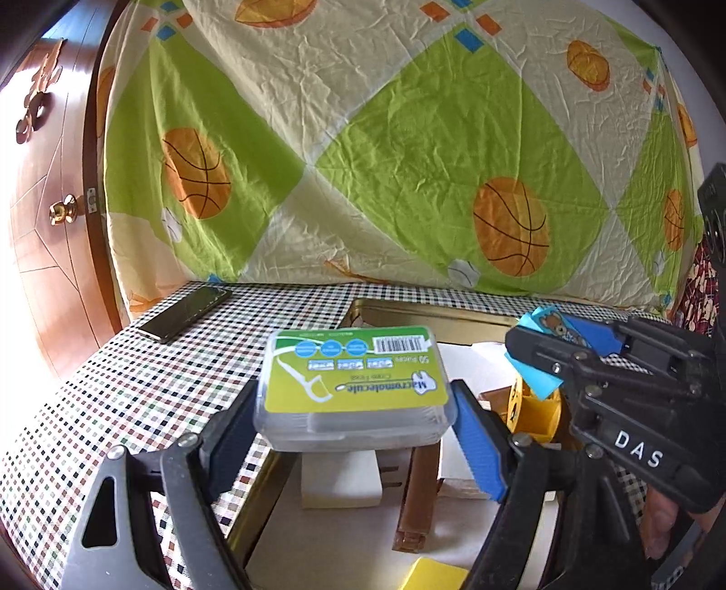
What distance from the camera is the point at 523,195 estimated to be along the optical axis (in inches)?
13.55

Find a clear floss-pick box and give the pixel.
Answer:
(352, 386)

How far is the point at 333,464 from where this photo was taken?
0.486 feet

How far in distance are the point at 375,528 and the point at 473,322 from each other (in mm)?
234

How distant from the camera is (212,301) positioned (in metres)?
0.383

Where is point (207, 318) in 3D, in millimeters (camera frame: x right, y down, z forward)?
(-210, 11, 354)

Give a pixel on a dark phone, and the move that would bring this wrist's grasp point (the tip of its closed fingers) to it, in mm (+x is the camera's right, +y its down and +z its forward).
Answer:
(186, 313), offset (-243, -30, 218)

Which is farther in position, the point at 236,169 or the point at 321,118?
the point at 236,169

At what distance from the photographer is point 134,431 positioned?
17.0 centimetres

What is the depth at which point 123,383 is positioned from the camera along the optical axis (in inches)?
8.56

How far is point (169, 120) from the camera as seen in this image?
0.972 ft

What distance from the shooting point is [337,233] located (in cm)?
41.7

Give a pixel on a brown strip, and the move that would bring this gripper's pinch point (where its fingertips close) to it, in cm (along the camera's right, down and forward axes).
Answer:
[420,495], offset (3.6, 6.7, -0.5)

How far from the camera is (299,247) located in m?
0.424

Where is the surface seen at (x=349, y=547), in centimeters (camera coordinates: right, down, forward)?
(-0.3, 13.3, 11.4)

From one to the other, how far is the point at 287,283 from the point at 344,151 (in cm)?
23.8

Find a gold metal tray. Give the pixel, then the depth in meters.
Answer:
(436, 313), 0.302 meters

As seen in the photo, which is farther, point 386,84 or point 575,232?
point 575,232

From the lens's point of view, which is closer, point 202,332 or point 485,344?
point 485,344

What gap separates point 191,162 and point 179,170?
0.081 ft

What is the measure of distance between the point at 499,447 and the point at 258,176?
0.429m

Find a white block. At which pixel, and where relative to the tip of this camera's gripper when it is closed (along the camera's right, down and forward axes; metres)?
[340,481], offset (-0.008, 0.064, 0.007)

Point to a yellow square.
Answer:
[436,577]
